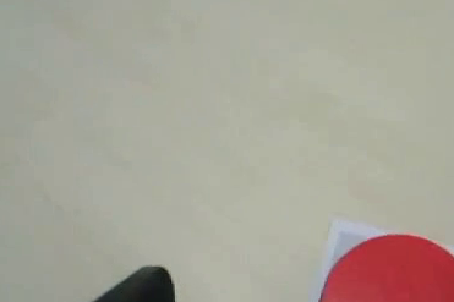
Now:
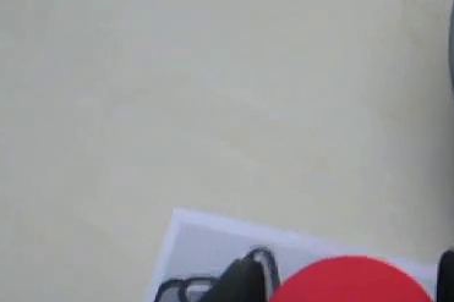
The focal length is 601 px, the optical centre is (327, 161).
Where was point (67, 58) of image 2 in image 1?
[222, 73]
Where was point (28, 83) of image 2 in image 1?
[189, 96]
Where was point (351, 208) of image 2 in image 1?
out of view
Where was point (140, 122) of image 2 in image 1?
[293, 134]
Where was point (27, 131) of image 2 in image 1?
[191, 139]
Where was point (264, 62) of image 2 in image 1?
[405, 82]
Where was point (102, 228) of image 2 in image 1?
[267, 229]
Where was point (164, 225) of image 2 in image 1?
[324, 229]
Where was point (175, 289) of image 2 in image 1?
hidden
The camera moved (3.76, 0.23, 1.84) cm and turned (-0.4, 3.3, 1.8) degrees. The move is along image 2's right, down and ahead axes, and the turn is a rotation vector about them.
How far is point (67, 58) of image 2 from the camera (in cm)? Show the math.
Match in image 1: (222, 73)
Lens distortion: small
Without the rotation = (222, 73) rotated by (0.4, -3.3, -1.8) degrees = (183, 72)
Parallax in x = 183 - 67 = 116 px
Pixels from centre = 183 - 327 = -144 px
Depth = (focal length · move right - pixels from centre · move ahead) / parallax = (601 · 3.76 - (-144) · 1.84) / 116 = (2259.76 - (-264.96)) / 116 = 2524.72 / 116 = 21.8 cm
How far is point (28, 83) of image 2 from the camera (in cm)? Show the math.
Match in image 1: (189, 96)
Lens distortion: small
Without the rotation = (189, 96) rotated by (0.4, -3.3, -1.8) degrees = (150, 96)
Parallax in x = 150 - 28 = 122 px
Pixels from centre = 150 - 327 = -177 px
Depth = (focal length · move right - pixels from centre · move ahead) / parallax = (601 · 3.76 - (-177) · 1.84) / 122 = (2259.76 - (-325.68)) / 122 = 2585.44 / 122 = 21.2 cm
